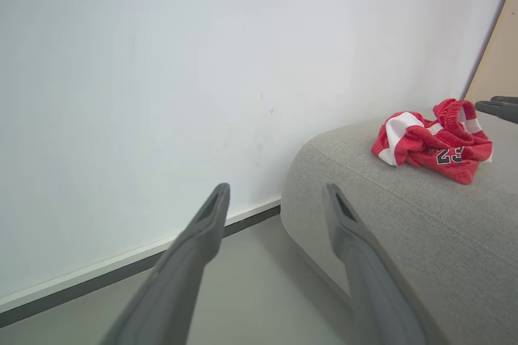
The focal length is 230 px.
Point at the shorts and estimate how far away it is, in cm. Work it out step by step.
Pixel: (434, 142)
Opposite edges: (385, 121), (492, 149)
Span in the image = sqrt((492 - 385)^2 + (149 - 121)^2) = 111 px
Physical span ≈ 16.4 cm
Depth = focal length * physical span / span in the image = 230 * 16.4 / 111 = 34.0 cm
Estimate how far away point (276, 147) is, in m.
0.613
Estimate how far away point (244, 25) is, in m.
0.422
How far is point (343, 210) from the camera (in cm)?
9.6
